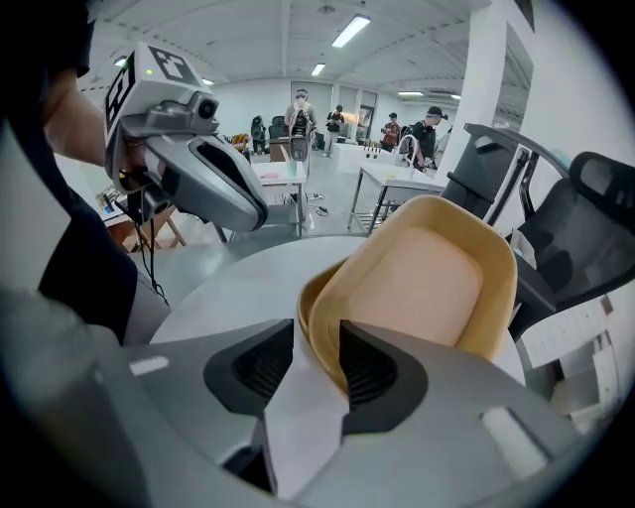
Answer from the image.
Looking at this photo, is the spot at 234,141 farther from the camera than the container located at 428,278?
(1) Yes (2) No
1

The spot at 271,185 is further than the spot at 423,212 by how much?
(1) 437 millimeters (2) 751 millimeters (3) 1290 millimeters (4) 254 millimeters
2

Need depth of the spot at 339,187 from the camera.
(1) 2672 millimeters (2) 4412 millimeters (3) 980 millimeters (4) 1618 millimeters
1

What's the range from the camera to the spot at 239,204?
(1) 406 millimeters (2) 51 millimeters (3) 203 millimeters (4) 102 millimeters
4

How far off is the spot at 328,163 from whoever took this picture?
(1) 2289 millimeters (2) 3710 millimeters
2

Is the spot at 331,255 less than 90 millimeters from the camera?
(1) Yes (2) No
2

